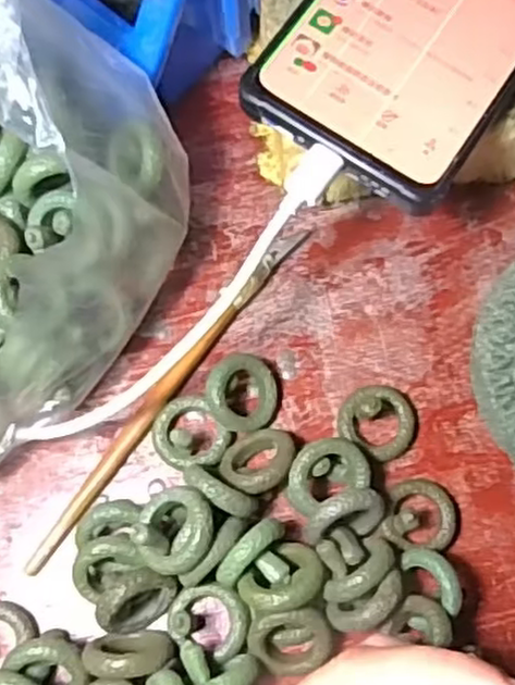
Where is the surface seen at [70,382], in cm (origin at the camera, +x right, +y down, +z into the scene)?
(-6.3, 1.4, 26.2)

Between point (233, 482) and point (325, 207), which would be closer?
point (233, 482)

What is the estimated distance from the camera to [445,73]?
253 mm

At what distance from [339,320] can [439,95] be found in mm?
86

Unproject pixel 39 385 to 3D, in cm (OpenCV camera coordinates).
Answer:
(-7.1, 1.5, 25.5)

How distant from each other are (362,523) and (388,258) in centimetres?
10.4

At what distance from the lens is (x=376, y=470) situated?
26.6 cm

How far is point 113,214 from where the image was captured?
26.2cm

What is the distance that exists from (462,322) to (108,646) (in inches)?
6.68

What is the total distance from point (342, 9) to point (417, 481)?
0.532 feet

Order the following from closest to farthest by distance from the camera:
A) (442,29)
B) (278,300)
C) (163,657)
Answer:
(163,657), (442,29), (278,300)

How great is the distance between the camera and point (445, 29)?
0.258 m

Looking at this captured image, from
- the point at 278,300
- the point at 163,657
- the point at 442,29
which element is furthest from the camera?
the point at 278,300

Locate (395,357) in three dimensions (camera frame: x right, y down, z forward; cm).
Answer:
(5.2, 0.6, 28.0)

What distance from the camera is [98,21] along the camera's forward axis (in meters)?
0.273

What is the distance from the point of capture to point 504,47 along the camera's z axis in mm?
256

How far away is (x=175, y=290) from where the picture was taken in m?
0.291

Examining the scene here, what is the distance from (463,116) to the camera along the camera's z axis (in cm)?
24.8

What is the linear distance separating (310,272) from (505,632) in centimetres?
14.9

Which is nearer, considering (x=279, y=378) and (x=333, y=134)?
(x=333, y=134)

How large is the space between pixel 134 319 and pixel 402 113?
11.4 centimetres

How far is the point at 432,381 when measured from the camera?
276mm

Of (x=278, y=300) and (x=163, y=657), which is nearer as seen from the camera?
(x=163, y=657)
